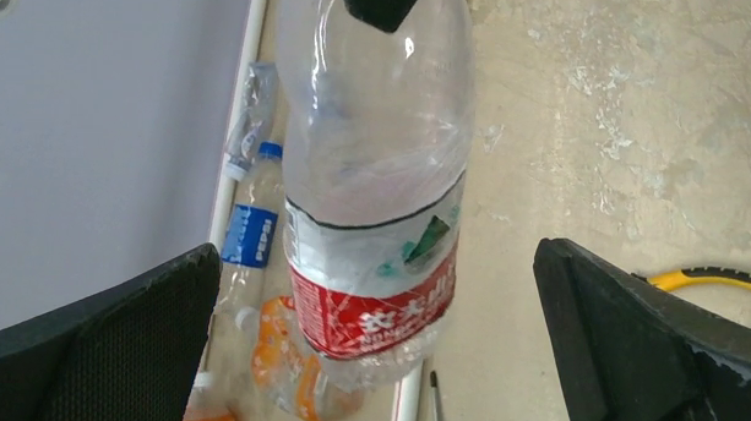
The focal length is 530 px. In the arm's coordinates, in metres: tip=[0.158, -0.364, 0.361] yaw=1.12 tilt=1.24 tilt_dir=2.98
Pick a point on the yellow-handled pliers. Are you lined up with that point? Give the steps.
Yellow-handled pliers: at (707, 274)
Going straight down, the gripper lands at: (400, 249)
Offset right in the image ≈ 0.019 m
Offset up in the image ≈ 0.013 m, after correcting for the viewing angle (in raw pixels, the point is below the landing spot)
Image right, in the arm's axes = (cos(yaw), sin(yaw)) = (cos(1.12), sin(1.12)) = (0.436, 0.900)
Image up, in the arm's axes = (-sin(yaw), cos(yaw)) = (-0.900, 0.436)
Move = offset right · image right + offset up · image up = 0.019 · (0.436, 0.900) + 0.013 · (-0.900, 0.436) = (-0.003, 0.023) m
New position = tip + move = (0.158, -0.364) + (-0.003, 0.023) = (0.155, -0.341) m
Distance to move = √((-0.003)² + 0.023²) = 0.023 m
Lined up (within 0.02 m)? 0.023 ≥ 0.02, so no
